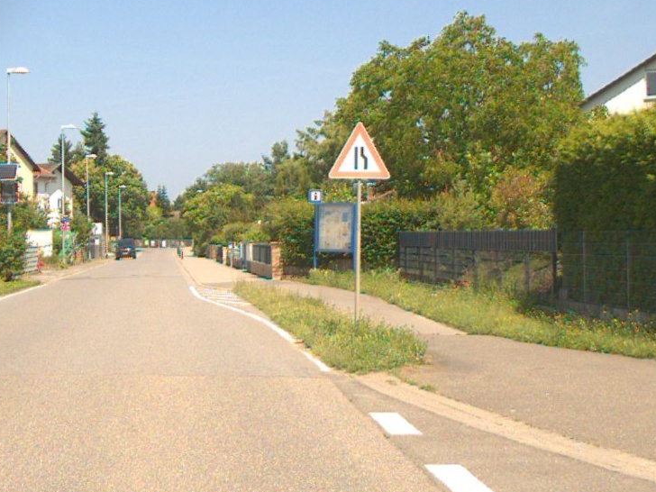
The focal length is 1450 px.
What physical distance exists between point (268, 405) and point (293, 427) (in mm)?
1671

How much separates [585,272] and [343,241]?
19979 mm

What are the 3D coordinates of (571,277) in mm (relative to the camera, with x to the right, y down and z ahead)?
(4556, 572, 27923)

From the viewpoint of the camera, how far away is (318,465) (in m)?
10.0

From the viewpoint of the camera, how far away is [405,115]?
55636 millimetres

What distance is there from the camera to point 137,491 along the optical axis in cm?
874

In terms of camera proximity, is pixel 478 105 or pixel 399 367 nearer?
pixel 399 367

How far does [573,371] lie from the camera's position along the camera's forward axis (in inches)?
661

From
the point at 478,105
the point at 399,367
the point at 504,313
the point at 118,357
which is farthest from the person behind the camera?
the point at 478,105

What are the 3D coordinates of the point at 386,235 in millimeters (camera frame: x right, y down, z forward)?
(1866, -323, 47677)

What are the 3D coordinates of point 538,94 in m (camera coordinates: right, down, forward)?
(7.75, -5.36, 54.93)

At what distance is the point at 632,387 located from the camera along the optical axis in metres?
15.1

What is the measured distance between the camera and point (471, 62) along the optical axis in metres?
55.3

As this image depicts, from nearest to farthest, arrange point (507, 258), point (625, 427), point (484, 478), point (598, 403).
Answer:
point (484, 478), point (625, 427), point (598, 403), point (507, 258)

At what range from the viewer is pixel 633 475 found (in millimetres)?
9765

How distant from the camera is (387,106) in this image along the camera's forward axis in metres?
55.7

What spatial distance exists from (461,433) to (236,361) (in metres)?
6.58

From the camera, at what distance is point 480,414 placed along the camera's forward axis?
13.1 metres

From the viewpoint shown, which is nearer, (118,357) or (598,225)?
(118,357)

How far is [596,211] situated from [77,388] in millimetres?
13793

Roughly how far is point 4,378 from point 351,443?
585 centimetres

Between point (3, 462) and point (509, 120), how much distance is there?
45827 mm

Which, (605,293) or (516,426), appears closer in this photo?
(516,426)
